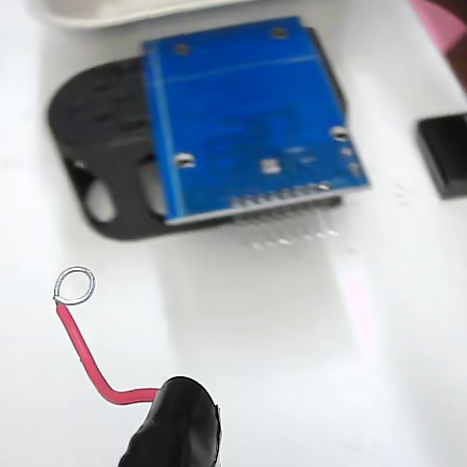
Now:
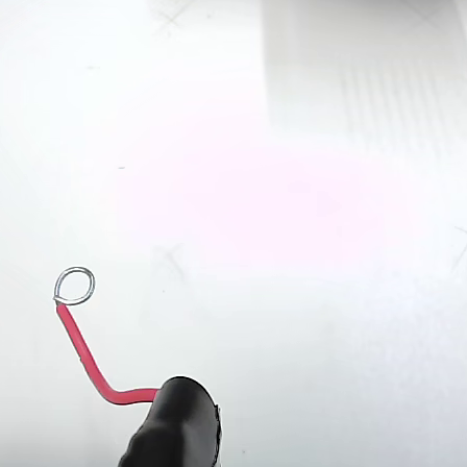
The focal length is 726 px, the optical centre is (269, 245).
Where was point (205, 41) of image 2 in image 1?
[107, 305]
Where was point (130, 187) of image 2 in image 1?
[68, 440]
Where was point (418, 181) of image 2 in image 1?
[293, 407]
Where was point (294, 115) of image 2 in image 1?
[186, 365]
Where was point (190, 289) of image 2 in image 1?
out of view
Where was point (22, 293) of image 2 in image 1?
out of view
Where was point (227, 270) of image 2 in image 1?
out of view
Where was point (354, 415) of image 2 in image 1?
out of view
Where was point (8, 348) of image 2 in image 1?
out of view
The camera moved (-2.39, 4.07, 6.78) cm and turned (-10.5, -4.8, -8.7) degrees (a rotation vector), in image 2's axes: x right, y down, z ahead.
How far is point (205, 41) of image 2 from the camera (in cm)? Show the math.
Match in image 1: (107, 305)
Lens distortion: too large to triangulate
Estimated depth: about 29.3 cm
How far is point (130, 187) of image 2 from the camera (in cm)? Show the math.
Match in image 1: (68, 440)
Lens distortion: too large to triangulate
Estimated depth: about 26.4 cm
